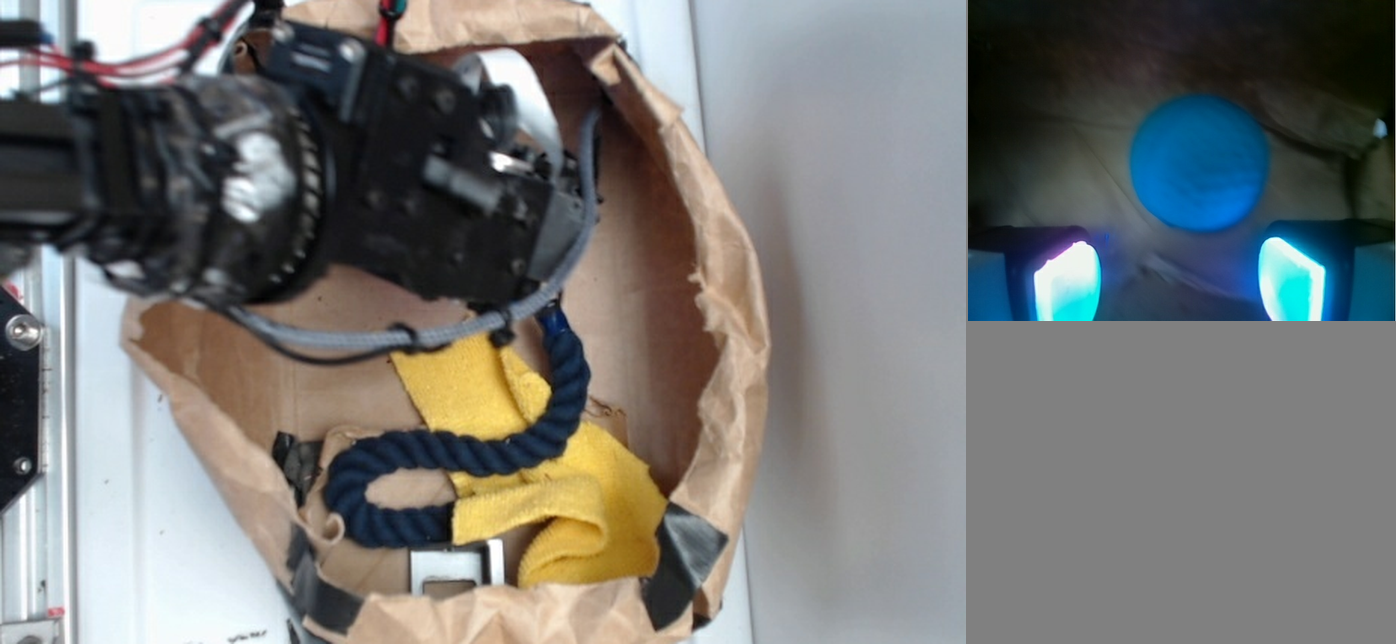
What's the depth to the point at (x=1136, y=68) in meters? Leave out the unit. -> 0.085
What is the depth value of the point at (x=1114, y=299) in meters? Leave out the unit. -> 0.074
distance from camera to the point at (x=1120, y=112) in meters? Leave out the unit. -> 0.088
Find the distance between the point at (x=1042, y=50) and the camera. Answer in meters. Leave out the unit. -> 0.081
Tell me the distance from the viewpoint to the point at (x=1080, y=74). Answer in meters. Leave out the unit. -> 0.085
